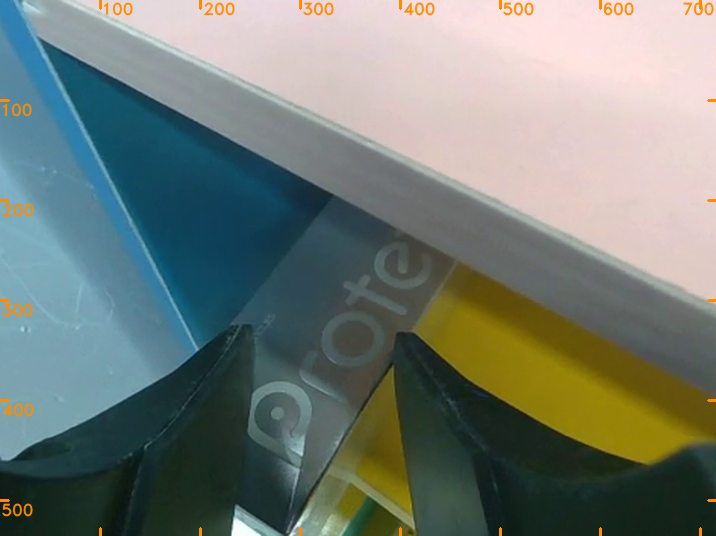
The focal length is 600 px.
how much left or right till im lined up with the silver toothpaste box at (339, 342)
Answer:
0.5 cm right
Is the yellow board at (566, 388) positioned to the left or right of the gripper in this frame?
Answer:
Right
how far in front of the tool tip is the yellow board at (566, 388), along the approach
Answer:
0.6 cm
